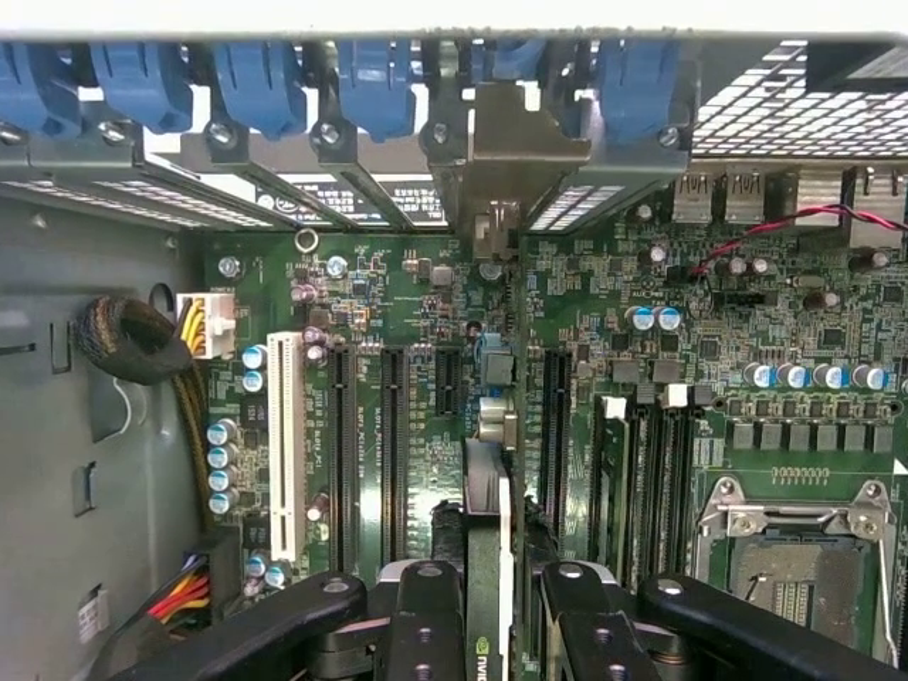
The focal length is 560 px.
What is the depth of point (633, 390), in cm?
21.2
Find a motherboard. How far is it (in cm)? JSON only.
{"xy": [424, 284], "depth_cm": 21.2}
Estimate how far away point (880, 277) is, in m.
0.206
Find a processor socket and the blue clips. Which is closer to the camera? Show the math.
Processor socket: at (796, 555), depth ≈ 21.5 cm
Blue clips: at (375, 78), depth ≈ 8.7 cm
Comparison: 8.7 < 21.5
Closer: blue clips
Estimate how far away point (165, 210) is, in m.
0.160
